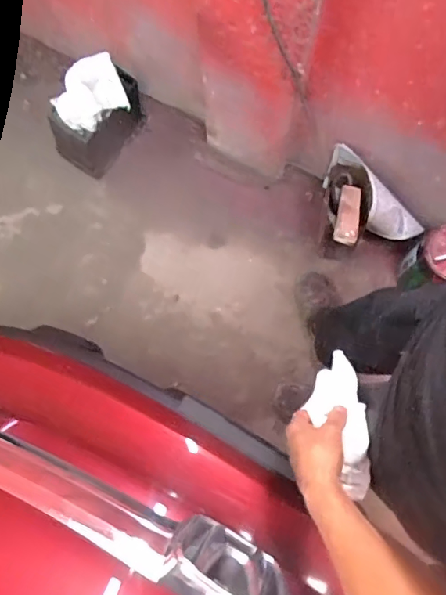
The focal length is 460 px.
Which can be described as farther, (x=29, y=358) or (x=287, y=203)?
(x=287, y=203)

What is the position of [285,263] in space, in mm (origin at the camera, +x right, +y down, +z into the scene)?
(193, -104, 1419)

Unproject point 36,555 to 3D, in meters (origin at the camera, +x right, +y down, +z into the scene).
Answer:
(-0.192, 0.266, 0.478)

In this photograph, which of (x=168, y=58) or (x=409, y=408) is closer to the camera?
(x=409, y=408)

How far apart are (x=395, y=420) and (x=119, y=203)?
1144mm

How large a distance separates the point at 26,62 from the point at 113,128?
0.406 m

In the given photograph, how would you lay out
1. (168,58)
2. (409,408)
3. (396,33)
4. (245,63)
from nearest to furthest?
(409,408) < (396,33) < (245,63) < (168,58)

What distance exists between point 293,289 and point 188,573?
106.3 centimetres

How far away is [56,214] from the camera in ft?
4.628

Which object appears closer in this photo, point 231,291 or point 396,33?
point 396,33

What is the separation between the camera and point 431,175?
110.4cm

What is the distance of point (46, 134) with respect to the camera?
146.0 cm

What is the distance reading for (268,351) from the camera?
4.415ft

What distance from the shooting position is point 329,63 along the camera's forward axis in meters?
0.910

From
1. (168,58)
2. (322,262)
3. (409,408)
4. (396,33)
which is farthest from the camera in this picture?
(322,262)

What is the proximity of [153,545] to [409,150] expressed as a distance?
3.206ft

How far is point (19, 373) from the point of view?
69.4cm

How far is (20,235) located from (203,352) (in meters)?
0.648

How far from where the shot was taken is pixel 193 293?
1348mm

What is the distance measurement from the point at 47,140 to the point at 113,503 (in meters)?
1.284

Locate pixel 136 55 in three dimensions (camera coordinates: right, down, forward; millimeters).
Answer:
(-243, -677, 1302)

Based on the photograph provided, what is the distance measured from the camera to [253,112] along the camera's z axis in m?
1.144

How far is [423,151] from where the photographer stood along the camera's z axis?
41.22 inches
